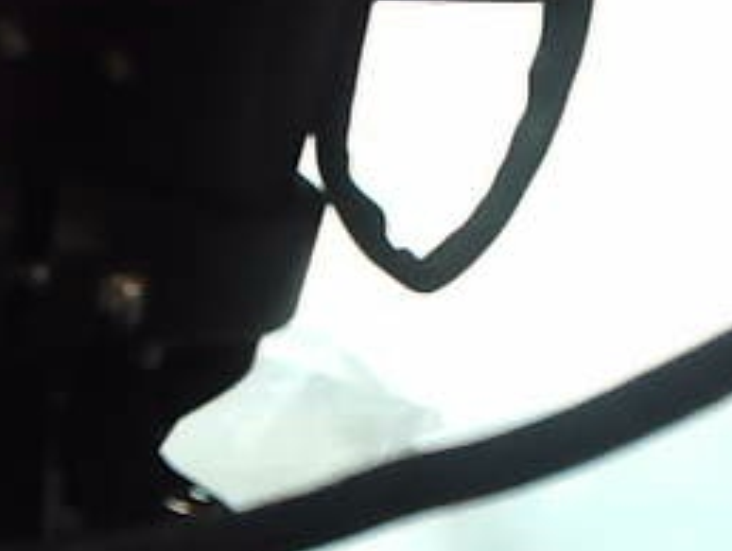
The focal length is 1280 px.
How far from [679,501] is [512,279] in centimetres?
8.9

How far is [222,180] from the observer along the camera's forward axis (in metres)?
0.131

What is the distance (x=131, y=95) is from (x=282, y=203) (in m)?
0.021

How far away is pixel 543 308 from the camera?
1.222 feet

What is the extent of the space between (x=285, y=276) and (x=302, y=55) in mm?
24

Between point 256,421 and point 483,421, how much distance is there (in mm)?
64

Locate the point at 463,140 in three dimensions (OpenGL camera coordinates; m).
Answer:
(0.032, 0.044, -0.425)

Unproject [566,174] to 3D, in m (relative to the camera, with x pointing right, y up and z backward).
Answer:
(0.062, 0.031, -0.406)

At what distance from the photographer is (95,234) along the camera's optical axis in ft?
0.410

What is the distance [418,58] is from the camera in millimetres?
457

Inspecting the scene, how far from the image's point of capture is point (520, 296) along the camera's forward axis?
0.376 m

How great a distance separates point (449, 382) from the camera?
0.361 metres

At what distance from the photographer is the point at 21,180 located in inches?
4.79

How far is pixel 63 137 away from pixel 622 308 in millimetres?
266

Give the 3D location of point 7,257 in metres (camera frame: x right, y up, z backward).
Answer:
(-0.034, 0.002, -0.121)

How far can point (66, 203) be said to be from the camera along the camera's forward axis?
124mm

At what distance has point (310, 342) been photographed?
0.380 m
